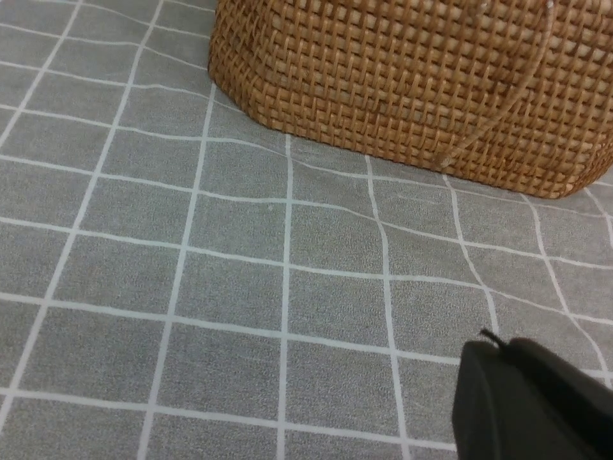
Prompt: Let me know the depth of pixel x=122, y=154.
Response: about 29.4 cm

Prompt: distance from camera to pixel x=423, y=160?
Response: about 33.5 cm

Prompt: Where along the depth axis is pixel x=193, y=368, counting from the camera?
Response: about 21.8 cm

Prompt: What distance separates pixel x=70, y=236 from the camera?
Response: about 24.7 cm

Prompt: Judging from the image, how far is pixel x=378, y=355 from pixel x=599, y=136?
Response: about 18.0 cm

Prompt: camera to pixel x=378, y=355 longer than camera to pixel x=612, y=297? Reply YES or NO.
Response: NO

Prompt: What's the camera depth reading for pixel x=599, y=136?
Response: about 32.2 cm

